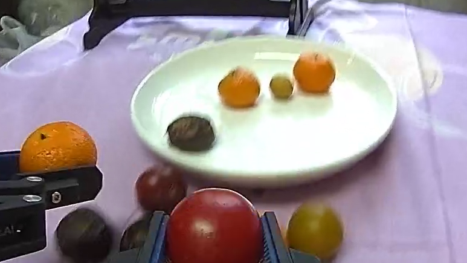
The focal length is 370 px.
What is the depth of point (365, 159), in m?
0.300
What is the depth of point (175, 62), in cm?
42.7
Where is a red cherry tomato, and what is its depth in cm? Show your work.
Pixel: (214, 245)
Endpoints: (166, 244), (261, 235)
Size in the image = sqrt((261 - 166)^2 + (244 - 235)^2) = 95 px
Physical size ≈ 2.8 cm
Depth = focal length * physical size / size in the image = 370 * 2.8 / 95 = 10.9 cm
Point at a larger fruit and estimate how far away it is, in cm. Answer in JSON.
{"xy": [60, 144], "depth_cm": 17.9}
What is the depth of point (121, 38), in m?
0.597
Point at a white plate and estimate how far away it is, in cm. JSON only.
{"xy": [305, 138], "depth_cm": 32.7}
